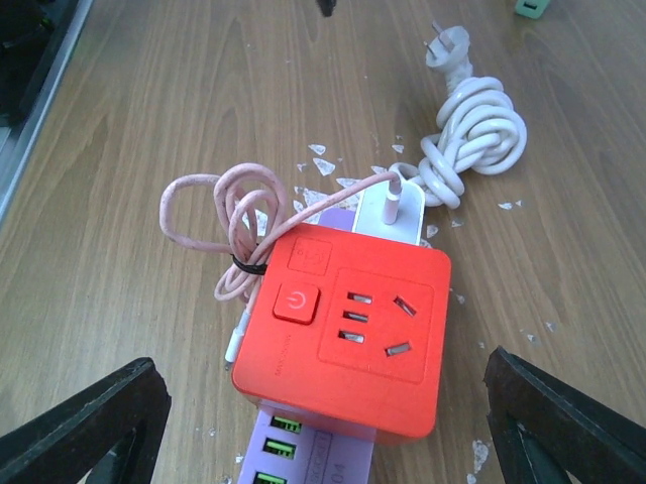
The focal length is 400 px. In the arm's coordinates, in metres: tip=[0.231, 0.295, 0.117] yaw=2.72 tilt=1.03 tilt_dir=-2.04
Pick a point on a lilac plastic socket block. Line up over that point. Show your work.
Lilac plastic socket block: at (319, 458)
Going straight down, the gripper lands at: (322, 393)
Error right in the picture ≈ 0.002 m
Error up in the picture ≈ -0.012 m
Picture right, in the arm's axes = (cos(yaw), sin(yaw)) = (cos(2.72), sin(2.72)) = (-0.912, 0.409)
Picture up, in the arm's axes = (-sin(yaw), cos(yaw)) = (-0.409, -0.912)
Move = error right · picture right + error up · picture up = 0.002 · (-0.912, 0.409) + (-0.012) · (-0.409, -0.912) = (0.003, 0.012) m
Goal = tip + move = (0.231, 0.295) + (0.003, 0.012) = (0.234, 0.307) m
Distance to move = √(0.003² + 0.012²) = 0.012 m
Lined up before moving (within 0.02 m)? 0.012 < 0.02, so yes
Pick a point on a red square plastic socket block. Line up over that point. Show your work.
Red square plastic socket block: at (341, 347)
Going straight down, the gripper lands at: (322, 393)
Error right in the picture ≈ 0.005 m
Error up in the picture ≈ 0.013 m
Picture right, in the arm's axes = (cos(yaw), sin(yaw)) = (cos(2.72), sin(2.72)) = (-0.912, 0.409)
Picture up, in the arm's axes = (-sin(yaw), cos(yaw)) = (-0.409, -0.912)
Move = error right · picture right + error up · picture up = 0.005 · (-0.912, 0.409) + 0.013 · (-0.409, -0.912) = (-0.010, -0.010) m
Goal = tip + move = (0.231, 0.295) + (-0.010, -0.010) = (0.221, 0.285) m
Distance to move = √((-0.010)² + (-0.010)²) = 0.014 m
Lined up before moving (within 0.02 m)? 0.014 < 0.02, so yes
